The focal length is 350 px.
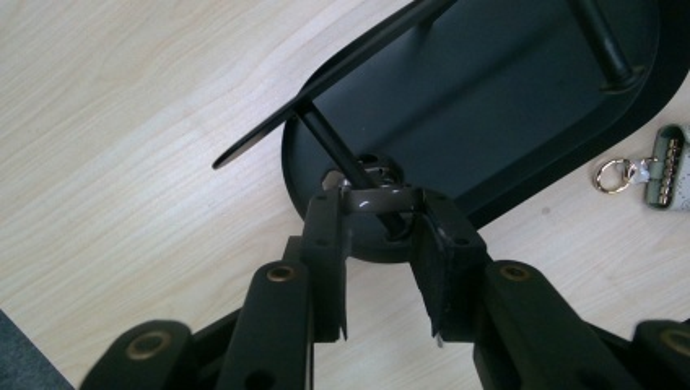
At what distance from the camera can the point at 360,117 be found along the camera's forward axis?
259 mm

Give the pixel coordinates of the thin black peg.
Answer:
(334, 150)

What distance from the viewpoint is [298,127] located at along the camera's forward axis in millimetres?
254

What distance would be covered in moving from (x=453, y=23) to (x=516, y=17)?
4.5 cm

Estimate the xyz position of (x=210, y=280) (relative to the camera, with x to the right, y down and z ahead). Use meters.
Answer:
(-0.107, 0.068, 0.280)

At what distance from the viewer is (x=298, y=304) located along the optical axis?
0.062 m

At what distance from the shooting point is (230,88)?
254 mm

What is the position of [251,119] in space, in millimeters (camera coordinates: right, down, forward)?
(-69, -56, 258)

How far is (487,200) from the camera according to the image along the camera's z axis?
10.66 inches

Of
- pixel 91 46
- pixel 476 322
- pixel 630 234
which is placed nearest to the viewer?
pixel 476 322

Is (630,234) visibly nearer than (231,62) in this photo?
No

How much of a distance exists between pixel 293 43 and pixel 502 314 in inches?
9.33

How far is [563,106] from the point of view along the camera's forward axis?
26.1 centimetres

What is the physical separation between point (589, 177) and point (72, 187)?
1.298 feet

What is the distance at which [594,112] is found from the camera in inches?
10.29

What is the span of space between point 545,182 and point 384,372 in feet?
0.661

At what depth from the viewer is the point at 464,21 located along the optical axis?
247mm
